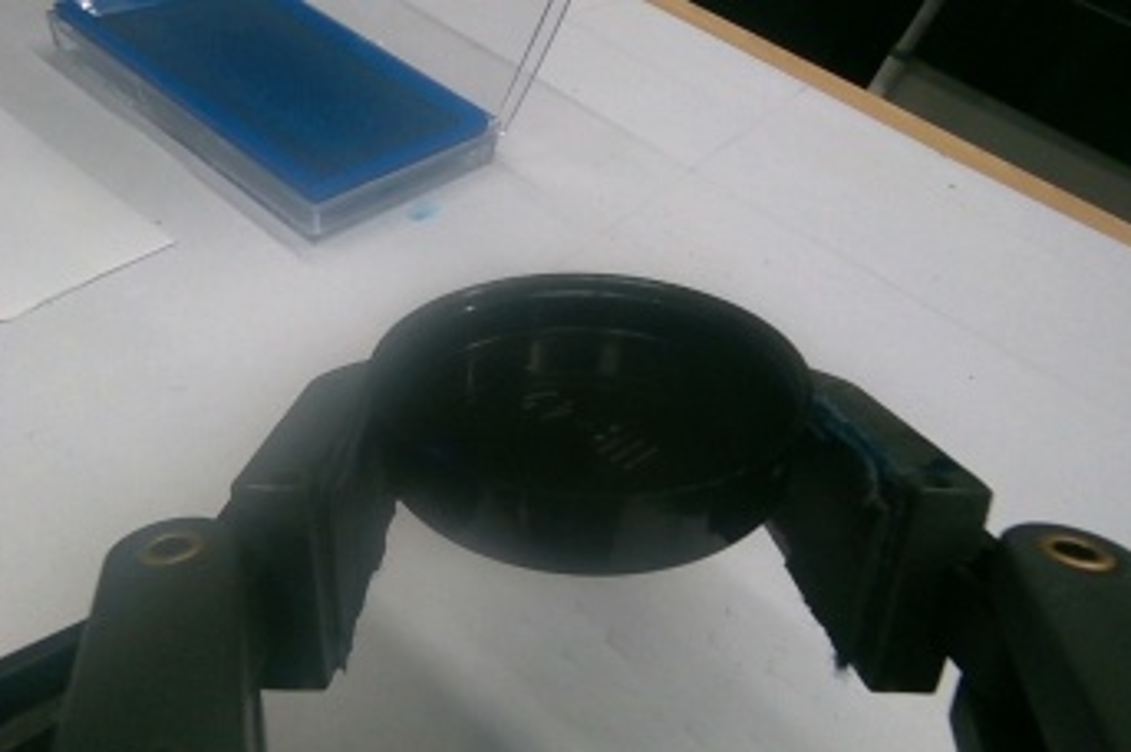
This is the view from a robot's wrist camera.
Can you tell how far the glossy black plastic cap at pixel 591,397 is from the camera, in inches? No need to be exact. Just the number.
4

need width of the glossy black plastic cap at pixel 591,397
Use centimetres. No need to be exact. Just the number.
5

